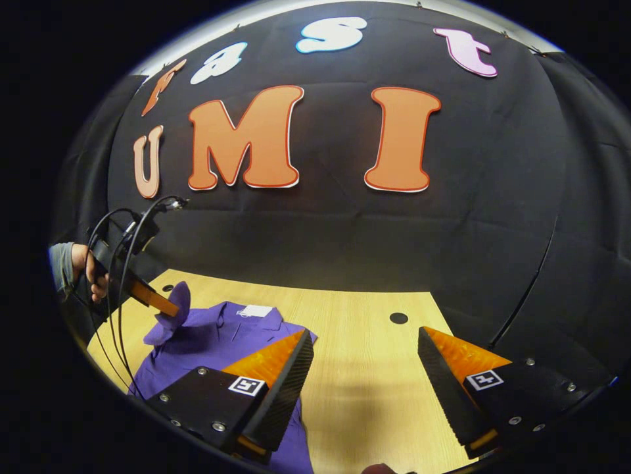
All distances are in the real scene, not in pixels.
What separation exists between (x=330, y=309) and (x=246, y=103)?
67.2 cm

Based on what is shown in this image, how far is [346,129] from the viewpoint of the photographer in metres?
0.412

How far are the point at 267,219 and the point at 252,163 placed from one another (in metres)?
0.174

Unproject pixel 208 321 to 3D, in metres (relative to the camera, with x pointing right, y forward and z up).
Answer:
(-0.308, 0.486, -0.253)

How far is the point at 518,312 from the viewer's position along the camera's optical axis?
0.466m

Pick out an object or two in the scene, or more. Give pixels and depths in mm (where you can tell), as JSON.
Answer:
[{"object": "garment", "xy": [217, 343], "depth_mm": 417}, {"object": "sleeve", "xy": [182, 299]}]

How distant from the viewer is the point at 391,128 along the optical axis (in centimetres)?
39.2

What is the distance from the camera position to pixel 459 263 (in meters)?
0.538

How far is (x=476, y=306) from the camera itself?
21.82 inches

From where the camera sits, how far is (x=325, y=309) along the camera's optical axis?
0.582m

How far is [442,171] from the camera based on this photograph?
16.61 inches

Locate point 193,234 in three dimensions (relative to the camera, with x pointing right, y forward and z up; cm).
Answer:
(-42.4, 63.8, 1.5)

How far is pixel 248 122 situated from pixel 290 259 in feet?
1.474

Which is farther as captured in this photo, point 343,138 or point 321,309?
point 321,309

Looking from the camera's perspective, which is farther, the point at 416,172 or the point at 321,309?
the point at 321,309

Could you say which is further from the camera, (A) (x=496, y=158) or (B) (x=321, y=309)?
(B) (x=321, y=309)

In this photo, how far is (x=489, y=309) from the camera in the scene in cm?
53.6

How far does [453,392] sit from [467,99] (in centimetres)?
60.7
